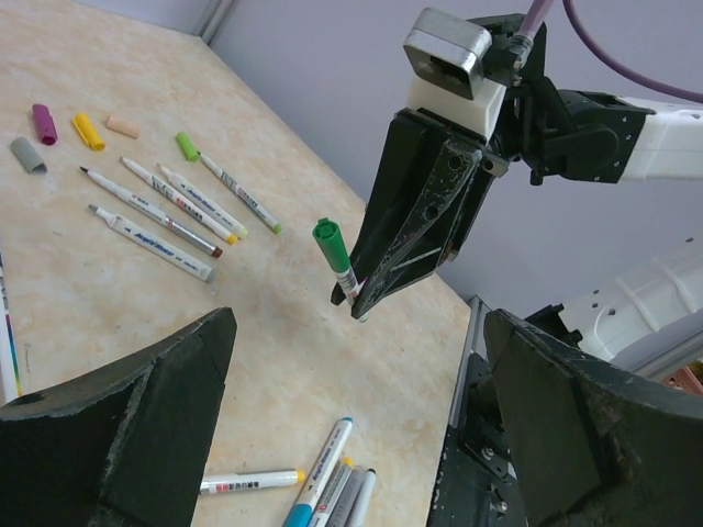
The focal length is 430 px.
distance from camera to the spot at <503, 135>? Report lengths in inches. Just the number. 13.0
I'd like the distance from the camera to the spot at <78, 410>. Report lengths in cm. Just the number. 6.8
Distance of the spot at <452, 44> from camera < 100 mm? No.
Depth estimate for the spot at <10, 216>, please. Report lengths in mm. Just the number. 290
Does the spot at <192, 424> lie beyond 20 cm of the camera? No.
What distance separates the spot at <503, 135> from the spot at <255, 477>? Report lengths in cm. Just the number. 30.1
